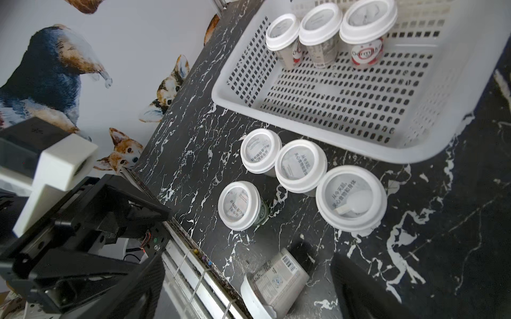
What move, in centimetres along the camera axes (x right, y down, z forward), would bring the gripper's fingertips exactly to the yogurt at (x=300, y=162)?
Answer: [7.3, -4.9, 15.1]
